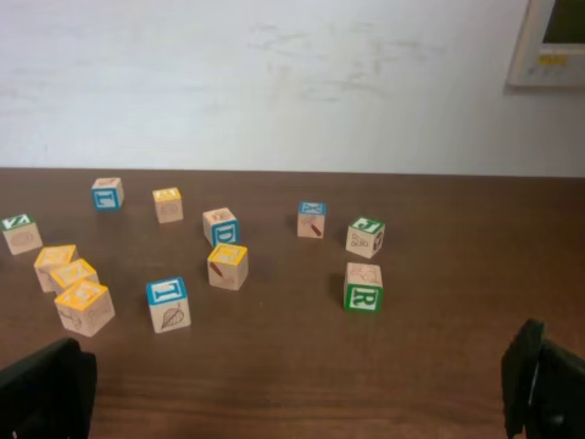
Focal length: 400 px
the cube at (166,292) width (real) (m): 0.03
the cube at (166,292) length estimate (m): 0.04
